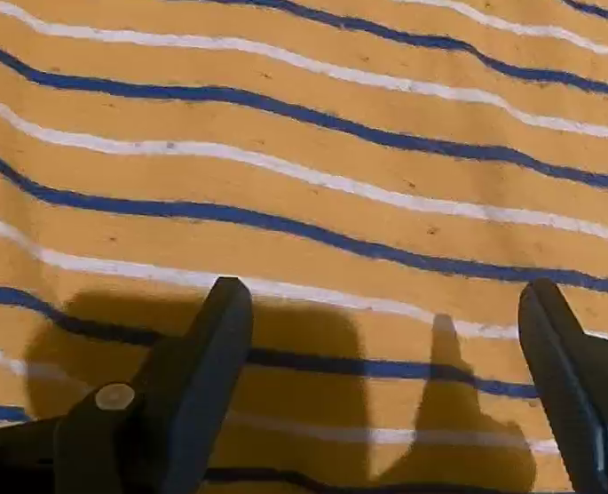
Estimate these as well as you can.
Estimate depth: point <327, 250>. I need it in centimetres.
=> 17.0 cm
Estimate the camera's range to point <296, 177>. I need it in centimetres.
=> 17.4 cm
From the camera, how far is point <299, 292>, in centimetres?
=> 16.7 cm
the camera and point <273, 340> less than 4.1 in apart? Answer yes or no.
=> No
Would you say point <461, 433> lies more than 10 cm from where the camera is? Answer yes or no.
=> Yes
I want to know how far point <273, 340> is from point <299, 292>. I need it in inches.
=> 0.7 in
